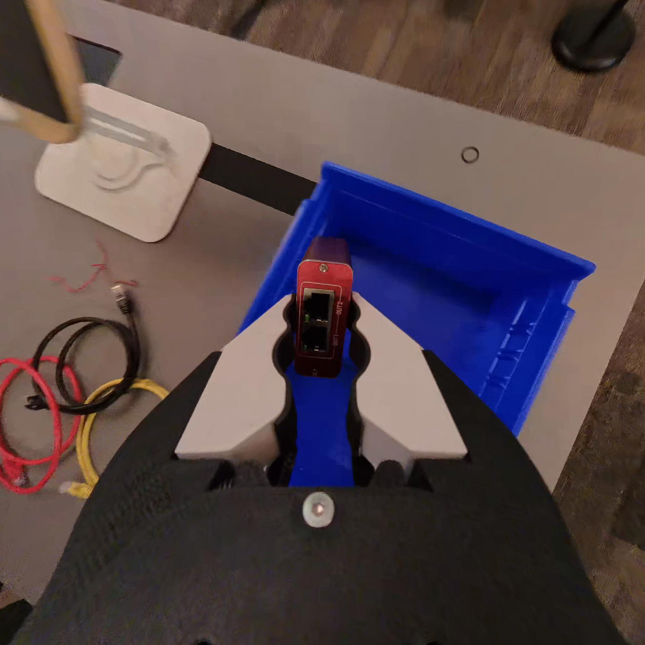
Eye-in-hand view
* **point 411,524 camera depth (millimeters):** 47
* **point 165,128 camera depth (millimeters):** 354
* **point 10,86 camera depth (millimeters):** 169
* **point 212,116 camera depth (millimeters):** 352
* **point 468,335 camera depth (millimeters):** 289
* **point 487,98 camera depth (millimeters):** 988
